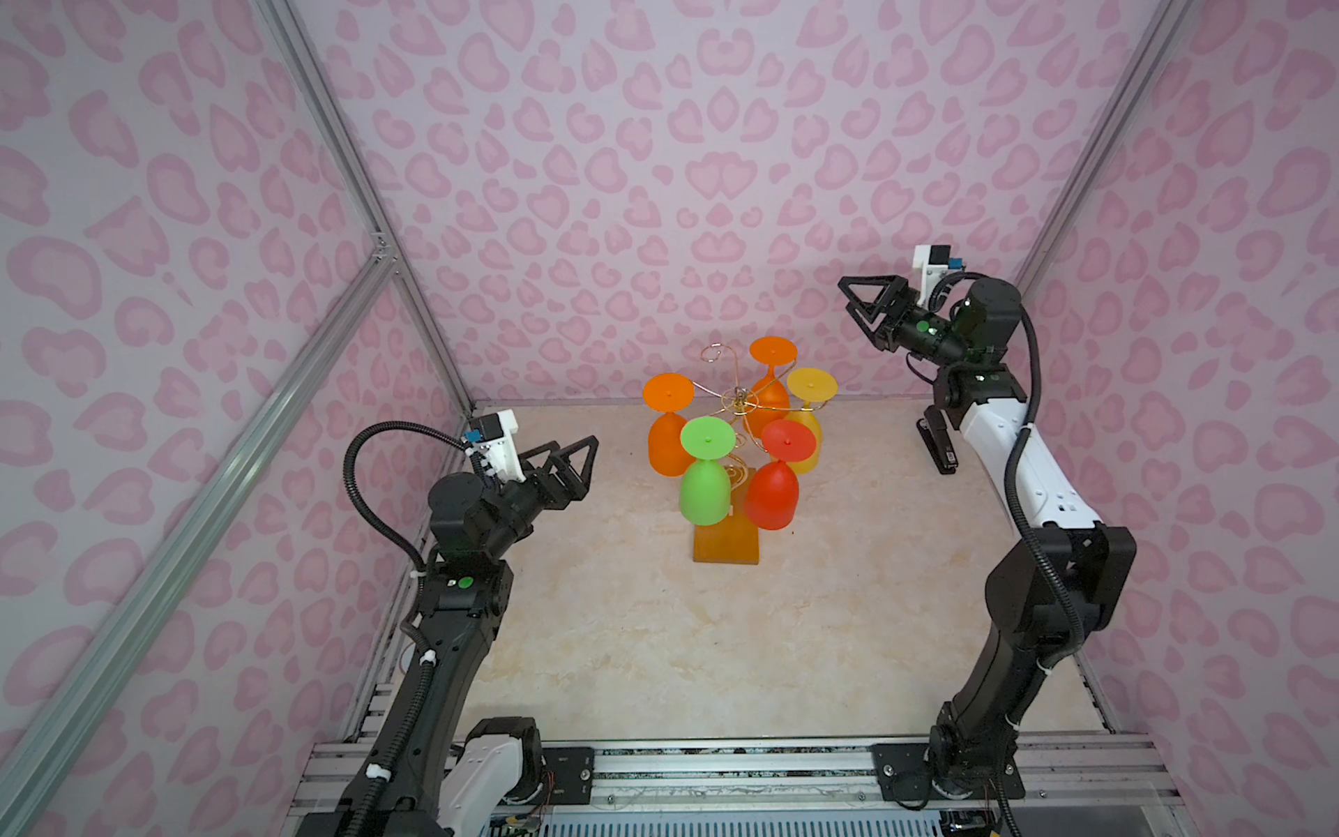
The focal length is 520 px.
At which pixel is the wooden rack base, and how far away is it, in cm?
(732, 539), 98.6 cm
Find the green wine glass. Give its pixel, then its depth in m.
(706, 480), 0.761 m
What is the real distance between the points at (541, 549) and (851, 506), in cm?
61.4
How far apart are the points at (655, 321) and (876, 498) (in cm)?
58.7
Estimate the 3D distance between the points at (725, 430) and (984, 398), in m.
0.315
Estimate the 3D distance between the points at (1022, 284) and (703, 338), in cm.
63.3
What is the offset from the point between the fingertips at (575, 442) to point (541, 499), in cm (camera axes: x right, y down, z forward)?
-2.7, 7.2, -7.0
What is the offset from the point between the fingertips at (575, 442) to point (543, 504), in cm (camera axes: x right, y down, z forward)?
-2.6, 7.9, -6.4
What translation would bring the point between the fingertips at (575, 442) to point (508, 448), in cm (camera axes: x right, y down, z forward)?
-6.1, 0.8, -9.1
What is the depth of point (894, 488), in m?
1.083
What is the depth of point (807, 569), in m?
0.960
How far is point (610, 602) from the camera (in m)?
0.925
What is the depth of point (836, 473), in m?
1.095
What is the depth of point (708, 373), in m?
1.213
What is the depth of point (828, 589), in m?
0.930
